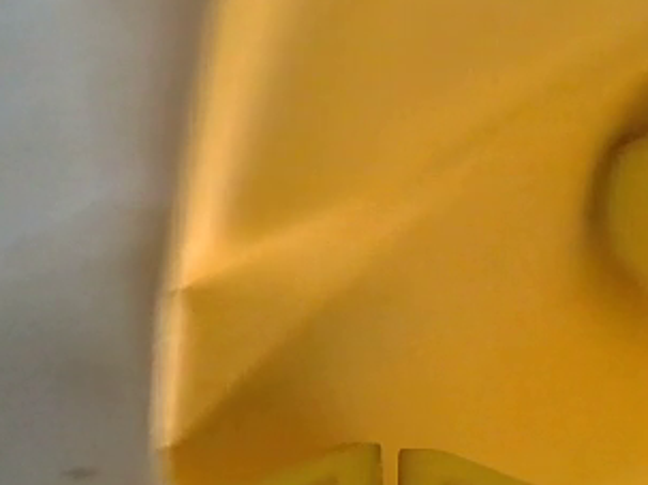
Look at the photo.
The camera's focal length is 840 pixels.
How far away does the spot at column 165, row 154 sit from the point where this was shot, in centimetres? 7.8
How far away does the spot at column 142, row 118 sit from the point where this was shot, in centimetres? 7.5
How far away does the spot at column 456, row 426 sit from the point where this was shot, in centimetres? 11.9
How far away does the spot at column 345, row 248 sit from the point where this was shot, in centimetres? 9.6
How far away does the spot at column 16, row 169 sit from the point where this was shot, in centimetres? 7.0
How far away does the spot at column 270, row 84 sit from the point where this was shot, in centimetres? 8.2
